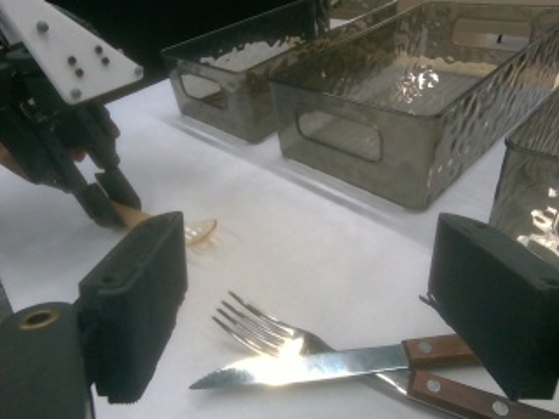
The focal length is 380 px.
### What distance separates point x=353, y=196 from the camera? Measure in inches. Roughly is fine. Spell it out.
twelve inches

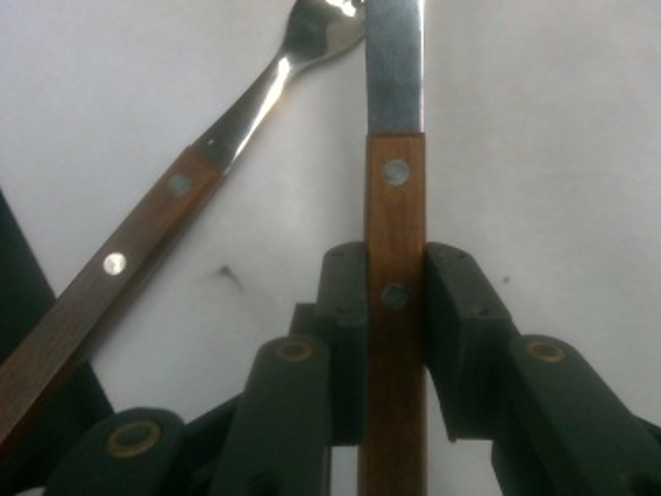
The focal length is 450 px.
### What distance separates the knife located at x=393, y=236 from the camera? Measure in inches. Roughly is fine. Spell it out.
three inches

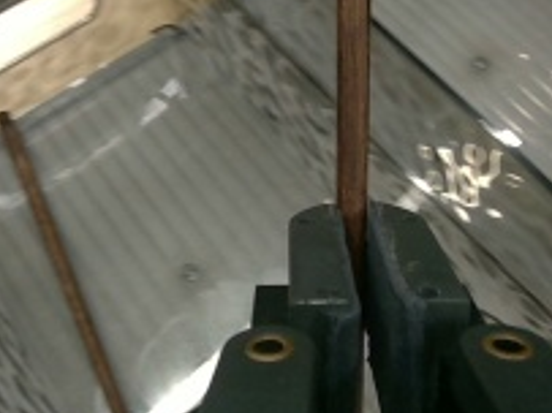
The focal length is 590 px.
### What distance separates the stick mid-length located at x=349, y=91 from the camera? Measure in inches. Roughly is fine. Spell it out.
four inches

